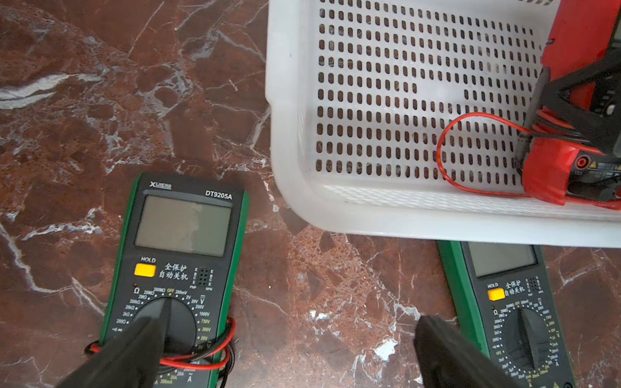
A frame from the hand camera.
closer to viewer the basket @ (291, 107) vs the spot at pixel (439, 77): The basket @ (291, 107).
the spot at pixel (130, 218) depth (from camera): 7 inches.
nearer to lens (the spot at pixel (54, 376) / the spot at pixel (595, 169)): The spot at pixel (54, 376).
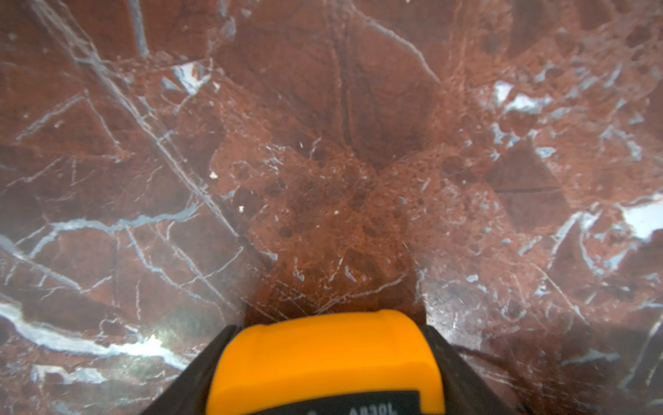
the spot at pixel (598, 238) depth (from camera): 3 inches.
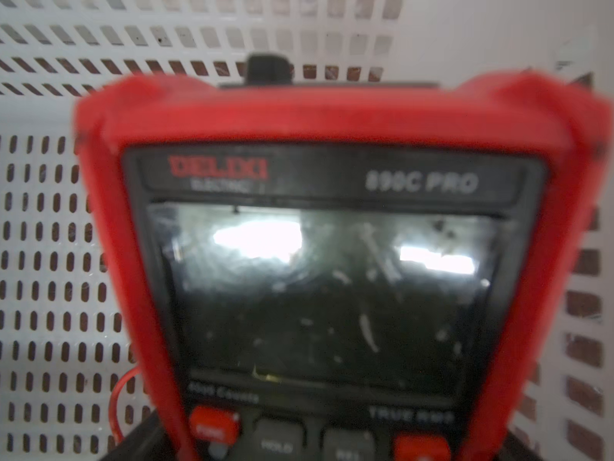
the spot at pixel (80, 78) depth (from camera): 5 inches.
